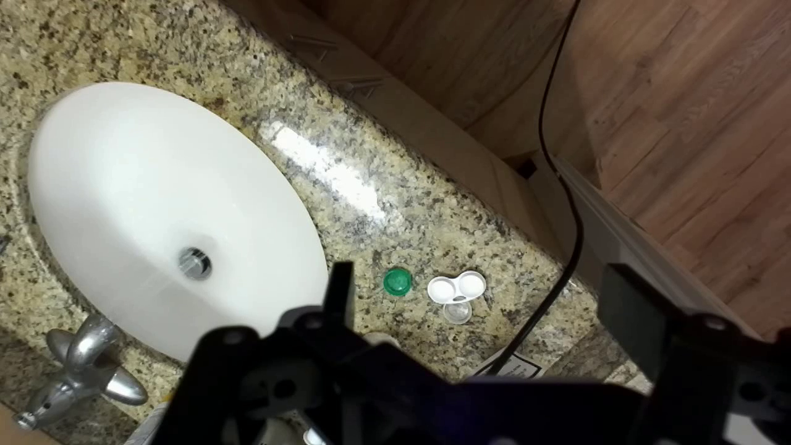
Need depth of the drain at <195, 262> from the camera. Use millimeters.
Approx. 545mm.
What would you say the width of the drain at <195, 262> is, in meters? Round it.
Approx. 0.04m.
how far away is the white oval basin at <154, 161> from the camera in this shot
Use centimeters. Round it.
Approx. 52cm.
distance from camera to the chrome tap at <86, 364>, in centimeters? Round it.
Approx. 56cm.
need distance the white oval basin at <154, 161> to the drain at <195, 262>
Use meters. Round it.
Approx. 0.13m.
